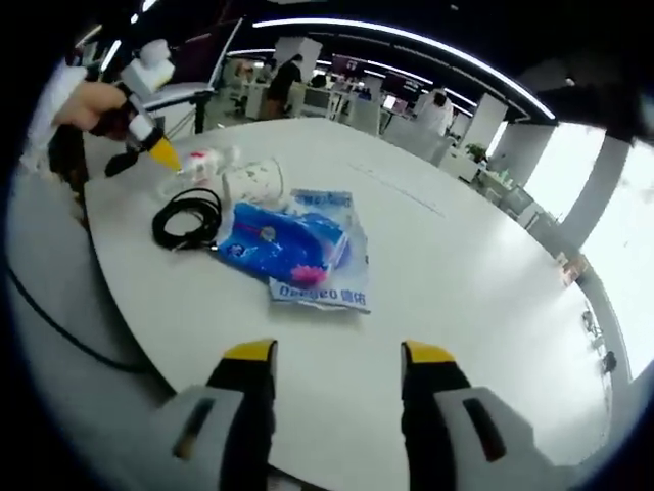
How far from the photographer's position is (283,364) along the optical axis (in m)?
0.164

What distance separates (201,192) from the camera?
0.299 m

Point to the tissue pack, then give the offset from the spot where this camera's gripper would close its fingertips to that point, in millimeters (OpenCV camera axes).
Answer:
(292, 246), offset (-60, -58, 115)

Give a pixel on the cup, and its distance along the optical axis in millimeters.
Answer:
(254,182), 276 millimeters

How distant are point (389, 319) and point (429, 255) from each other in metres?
0.171

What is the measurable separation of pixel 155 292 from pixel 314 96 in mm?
3062

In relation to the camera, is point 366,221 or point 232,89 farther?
point 232,89

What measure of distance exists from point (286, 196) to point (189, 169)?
17.9 centimetres

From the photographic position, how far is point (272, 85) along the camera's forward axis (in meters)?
2.743

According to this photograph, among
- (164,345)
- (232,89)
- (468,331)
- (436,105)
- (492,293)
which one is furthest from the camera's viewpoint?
(232,89)

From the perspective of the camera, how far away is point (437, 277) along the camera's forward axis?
1.020 ft

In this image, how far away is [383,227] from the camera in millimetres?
369

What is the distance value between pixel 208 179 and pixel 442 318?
44.5cm

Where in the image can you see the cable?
[186,219]

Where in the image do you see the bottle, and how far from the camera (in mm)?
[200, 165], 289 mm

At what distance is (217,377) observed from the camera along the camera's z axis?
0.216ft

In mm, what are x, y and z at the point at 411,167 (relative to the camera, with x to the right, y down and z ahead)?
(291, -315, 754)

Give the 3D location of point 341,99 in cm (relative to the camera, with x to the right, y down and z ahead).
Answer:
(9.7, -247.7, 296.1)

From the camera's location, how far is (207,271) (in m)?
0.206

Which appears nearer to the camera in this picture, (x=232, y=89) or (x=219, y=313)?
(x=219, y=313)

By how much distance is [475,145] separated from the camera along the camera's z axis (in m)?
2.575
